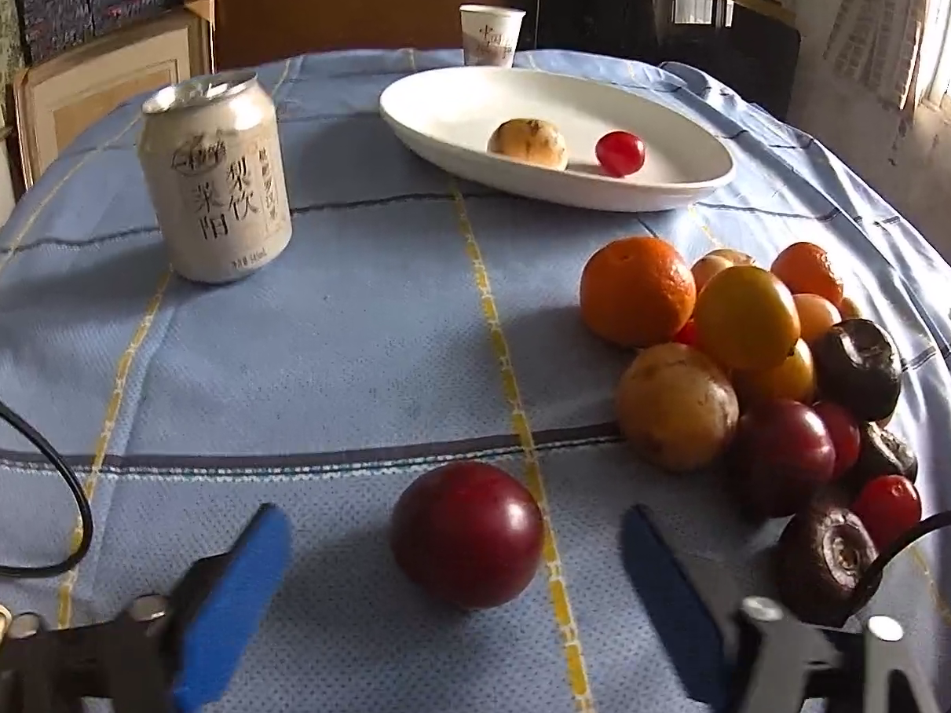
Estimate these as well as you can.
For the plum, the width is 39 mm.
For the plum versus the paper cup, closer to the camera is the plum.
